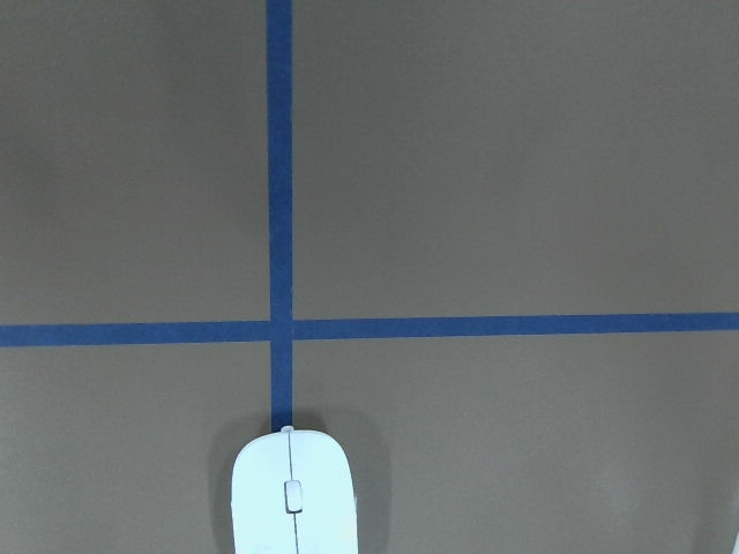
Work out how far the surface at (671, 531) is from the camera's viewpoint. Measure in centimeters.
31.0 centimeters.
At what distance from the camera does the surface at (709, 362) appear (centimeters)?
28.5 centimeters.
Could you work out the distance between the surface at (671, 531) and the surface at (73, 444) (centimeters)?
32.6 centimeters.
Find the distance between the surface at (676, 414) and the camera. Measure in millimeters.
290 millimeters.
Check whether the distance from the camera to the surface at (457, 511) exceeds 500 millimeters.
No.
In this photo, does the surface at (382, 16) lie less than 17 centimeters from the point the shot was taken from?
No.
